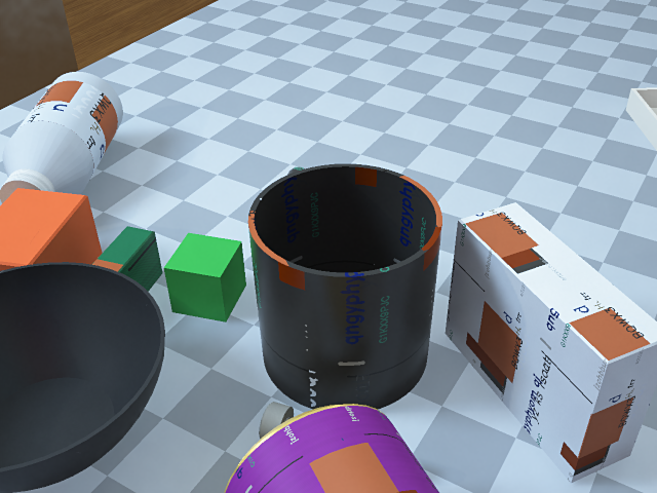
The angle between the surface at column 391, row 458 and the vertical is 58°.
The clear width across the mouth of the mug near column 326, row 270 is 8 cm.
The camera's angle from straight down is 52°.
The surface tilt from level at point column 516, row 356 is 90°.
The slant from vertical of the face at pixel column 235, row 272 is 0°.
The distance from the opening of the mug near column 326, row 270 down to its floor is 8 cm.
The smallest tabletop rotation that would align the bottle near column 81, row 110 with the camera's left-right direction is 87°.
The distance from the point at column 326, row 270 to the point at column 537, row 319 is 13 cm.
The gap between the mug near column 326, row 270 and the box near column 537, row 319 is 1 cm.
